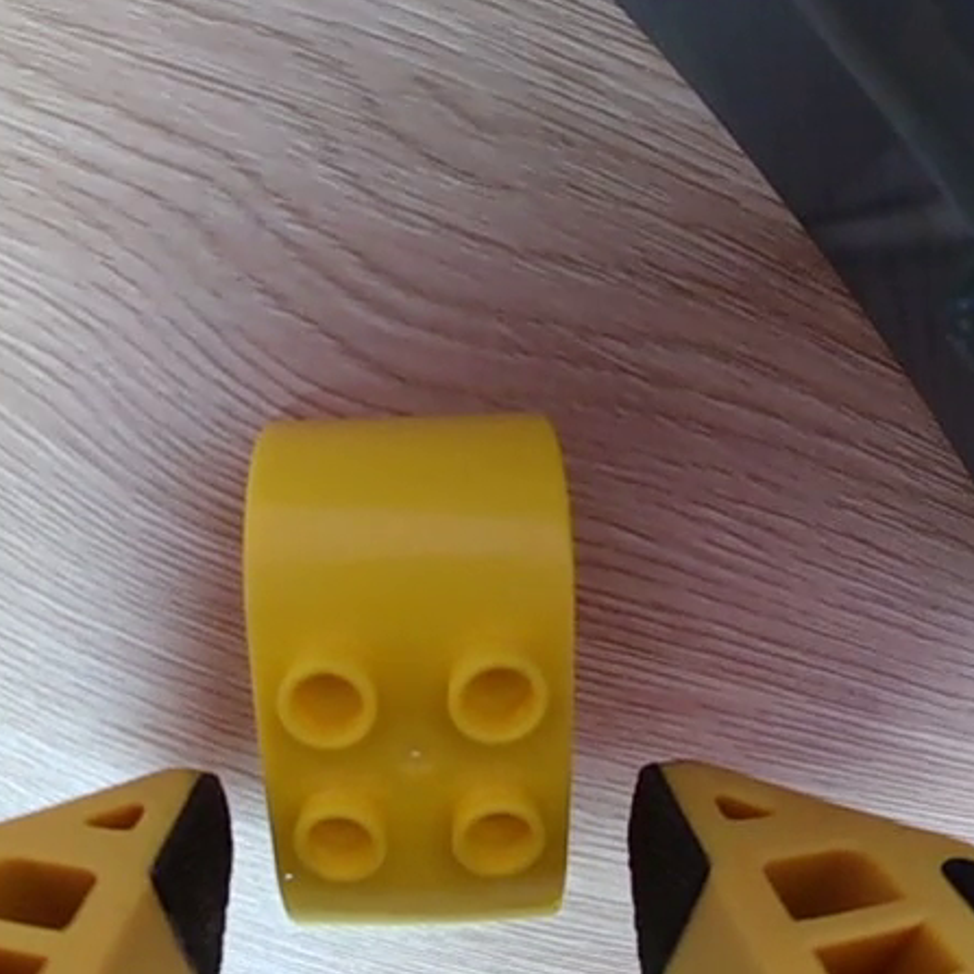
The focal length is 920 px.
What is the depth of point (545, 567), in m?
0.083
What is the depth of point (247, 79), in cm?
10.0
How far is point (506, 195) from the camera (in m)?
0.101
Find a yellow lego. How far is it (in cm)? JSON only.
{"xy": [408, 556], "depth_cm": 8.2}
